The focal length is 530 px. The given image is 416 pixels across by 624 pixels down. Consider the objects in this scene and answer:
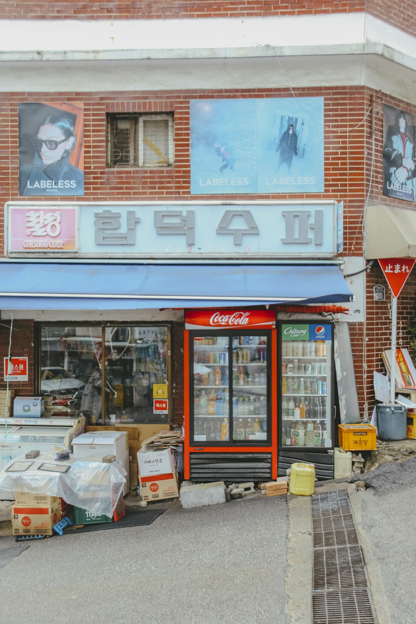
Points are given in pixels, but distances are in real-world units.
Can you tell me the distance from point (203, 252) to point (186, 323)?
4.13 feet

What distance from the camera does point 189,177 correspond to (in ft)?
29.2

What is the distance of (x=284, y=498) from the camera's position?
7.63m

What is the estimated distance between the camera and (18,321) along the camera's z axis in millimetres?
9266

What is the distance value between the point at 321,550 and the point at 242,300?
3.26m

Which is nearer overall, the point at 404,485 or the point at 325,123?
the point at 404,485

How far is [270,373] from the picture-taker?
27.1 ft

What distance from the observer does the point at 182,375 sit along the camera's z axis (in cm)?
911

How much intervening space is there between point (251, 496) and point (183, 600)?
2.96 metres

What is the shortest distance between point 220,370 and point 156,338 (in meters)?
1.41

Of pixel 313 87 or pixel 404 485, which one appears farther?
pixel 313 87

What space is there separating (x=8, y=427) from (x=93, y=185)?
4.33 m

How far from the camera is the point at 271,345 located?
8172mm

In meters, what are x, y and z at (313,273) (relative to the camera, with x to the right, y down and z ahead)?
(1.62, -0.58, 8.14)

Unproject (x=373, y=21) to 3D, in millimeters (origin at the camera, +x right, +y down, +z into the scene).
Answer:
(2706, -4748, 8711)

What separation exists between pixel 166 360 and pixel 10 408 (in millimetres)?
2773

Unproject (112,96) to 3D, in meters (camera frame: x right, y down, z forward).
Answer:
(-1.60, -3.63, 8.97)

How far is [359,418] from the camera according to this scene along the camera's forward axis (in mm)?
8258

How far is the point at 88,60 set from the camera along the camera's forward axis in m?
8.66

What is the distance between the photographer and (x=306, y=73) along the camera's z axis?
872 cm
